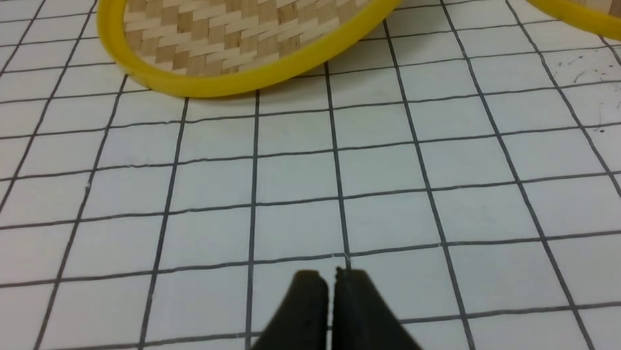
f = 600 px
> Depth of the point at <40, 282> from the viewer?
0.297 meters.
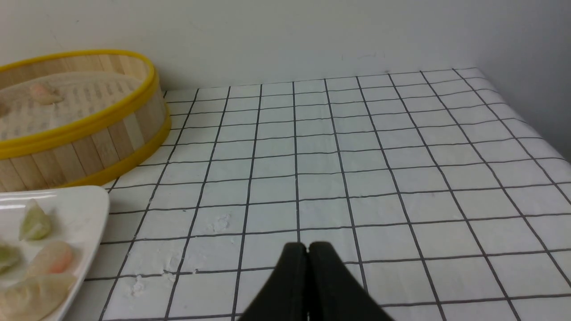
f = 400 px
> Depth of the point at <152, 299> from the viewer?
0.300 meters.
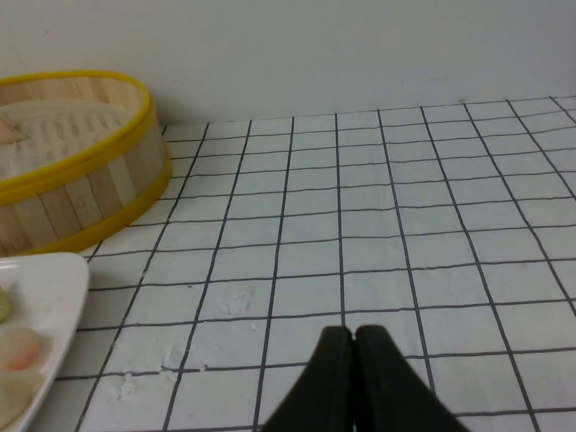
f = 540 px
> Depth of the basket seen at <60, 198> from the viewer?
0.414 meters.
